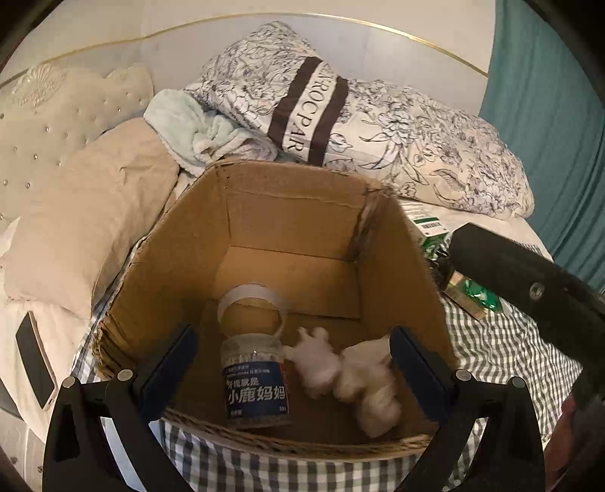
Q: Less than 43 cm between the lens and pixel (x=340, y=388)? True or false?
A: true
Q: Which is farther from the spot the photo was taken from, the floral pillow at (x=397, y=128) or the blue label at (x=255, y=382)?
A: The floral pillow.
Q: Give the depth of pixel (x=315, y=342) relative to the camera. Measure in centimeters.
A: Looks like 23.9 cm.
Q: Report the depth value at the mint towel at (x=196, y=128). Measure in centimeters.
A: 47.0 cm or so.
